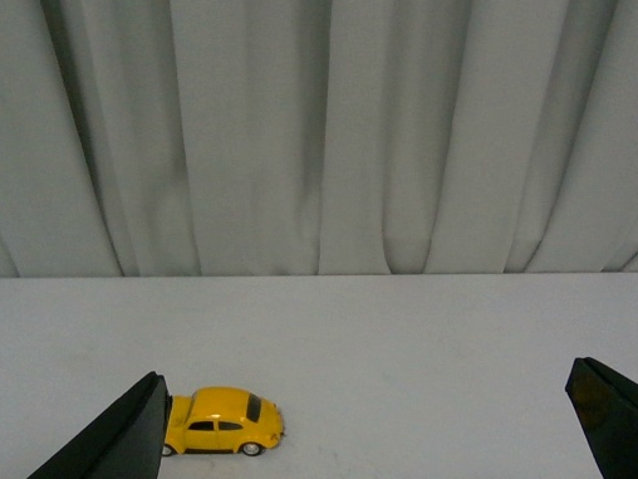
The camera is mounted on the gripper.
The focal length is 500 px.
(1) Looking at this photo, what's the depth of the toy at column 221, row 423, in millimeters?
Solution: 373 mm
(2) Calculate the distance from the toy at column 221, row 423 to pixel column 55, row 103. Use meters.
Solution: 0.350 m
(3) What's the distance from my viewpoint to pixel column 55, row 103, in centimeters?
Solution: 49.0 cm
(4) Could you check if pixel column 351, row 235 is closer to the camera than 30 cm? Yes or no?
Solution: No
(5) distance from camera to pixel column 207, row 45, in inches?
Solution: 17.9 in
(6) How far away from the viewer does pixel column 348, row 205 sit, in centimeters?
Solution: 54.3 cm
